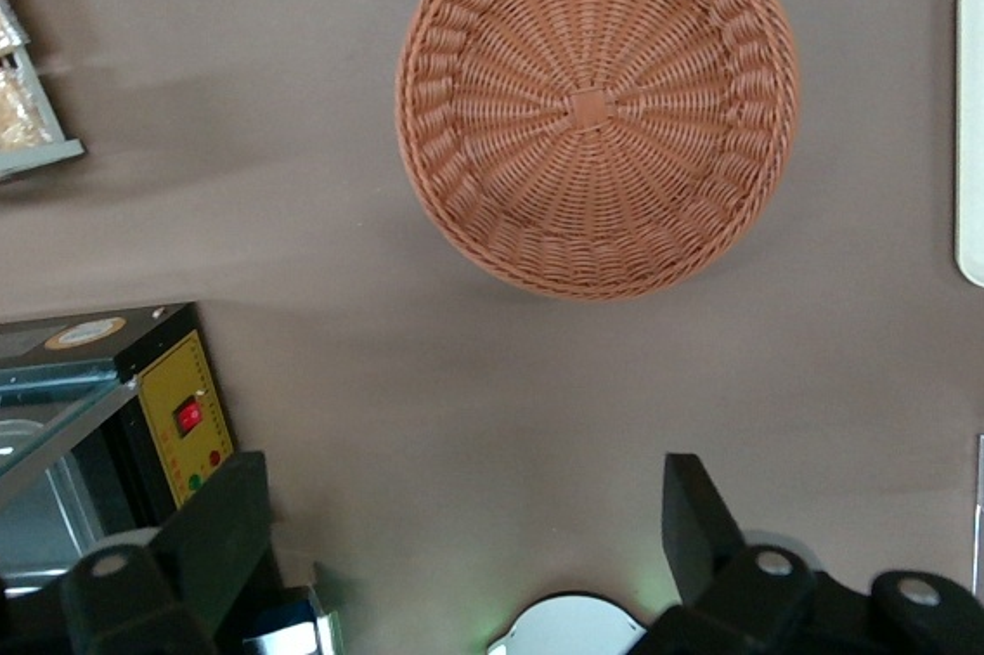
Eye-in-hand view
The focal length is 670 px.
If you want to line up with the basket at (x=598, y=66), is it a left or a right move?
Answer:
My answer: right.
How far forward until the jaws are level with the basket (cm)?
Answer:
The basket is 38.6 cm ahead.
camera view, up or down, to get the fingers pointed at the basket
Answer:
Up, in its own frame.
